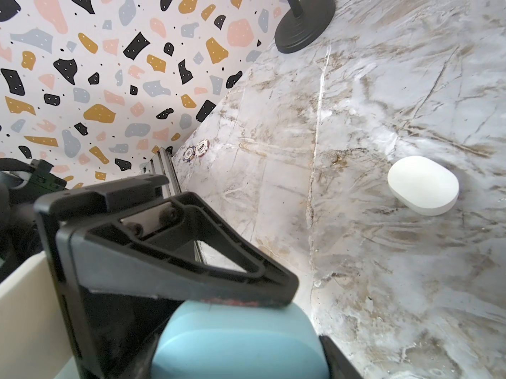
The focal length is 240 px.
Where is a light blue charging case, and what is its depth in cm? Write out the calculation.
Location: (241, 367)
Edge pixels: (152, 364), (328, 367)
Size in pixels = √((328 − 152)² + (367 − 364)²) = 176 px
True size ≈ 5.5 cm
Depth = focal length × true size / size in pixels = 240 × 5.5 / 176 = 7.5 cm
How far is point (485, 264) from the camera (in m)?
0.197
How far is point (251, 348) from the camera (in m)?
0.072
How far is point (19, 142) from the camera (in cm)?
51.9
